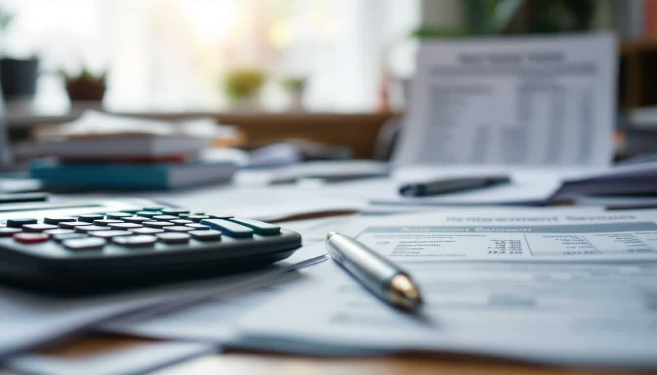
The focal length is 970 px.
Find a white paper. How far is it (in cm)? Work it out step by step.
Pixel: (513, 102)
Endpoints: (408, 112), (613, 91)
Span in the image = √((613 - 408)² + (112 - 91)²) = 206 px
True span ≈ 24.3 cm
Distance = focal length · true span / span in the image = 970 · 24.3 / 206 = 114.4 cm
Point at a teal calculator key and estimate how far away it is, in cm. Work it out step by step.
Pixel: (228, 227)
Endpoints: (201, 220), (252, 234)
Span in the image = √((252 - 201)² + (234 - 220)²) = 53 px
True span ≈ 2.8 cm
Distance = focal length · true span / span in the image = 970 · 2.8 / 53 = 51.2 cm
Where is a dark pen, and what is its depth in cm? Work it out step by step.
Pixel: (450, 185)
Endpoints: (399, 192), (510, 178)
Span in the image = √((510 - 399)² + (192 - 178)²) = 112 px
True span ≈ 9.1 cm
Distance = focal length · true span / span in the image = 970 · 9.1 / 112 = 78.8 cm
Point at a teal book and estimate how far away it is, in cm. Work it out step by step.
Pixel: (132, 175)
Endpoints: (32, 175), (234, 171)
Span in the image = √((234 - 32)² + (175 - 171)²) = 202 px
True span ≈ 19.0 cm
Distance = focal length · true span / span in the image = 970 · 19.0 / 202 = 91.2 cm
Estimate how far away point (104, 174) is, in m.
0.895
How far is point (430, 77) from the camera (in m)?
1.191
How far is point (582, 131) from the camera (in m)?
1.082
